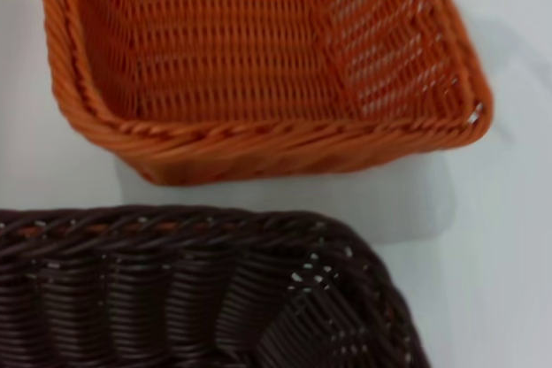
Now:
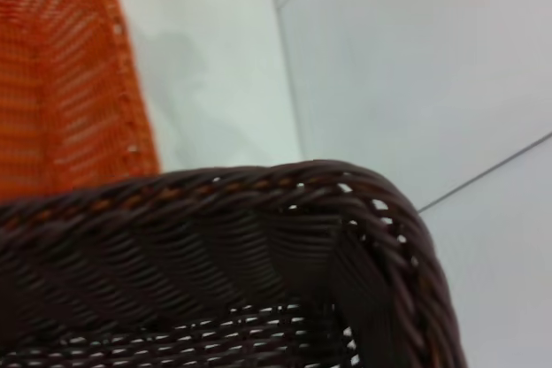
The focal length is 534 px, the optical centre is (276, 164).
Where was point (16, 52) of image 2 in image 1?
out of view
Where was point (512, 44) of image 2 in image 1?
out of view
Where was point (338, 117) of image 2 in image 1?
out of view
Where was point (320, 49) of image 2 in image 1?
out of view
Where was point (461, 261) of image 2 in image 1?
out of view
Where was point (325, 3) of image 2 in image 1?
out of view
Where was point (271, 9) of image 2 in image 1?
out of view
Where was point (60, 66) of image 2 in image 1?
out of view
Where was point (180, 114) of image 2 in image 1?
out of view
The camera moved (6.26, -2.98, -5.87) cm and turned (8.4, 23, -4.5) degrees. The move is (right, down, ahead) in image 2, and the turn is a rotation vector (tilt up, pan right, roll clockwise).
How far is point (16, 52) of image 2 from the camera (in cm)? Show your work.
In image 1: out of view, so can't triangulate
Depth ≈ 43.7 cm
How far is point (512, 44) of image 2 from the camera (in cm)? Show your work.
In image 1: out of view, so can't triangulate
Depth ≈ 45.1 cm
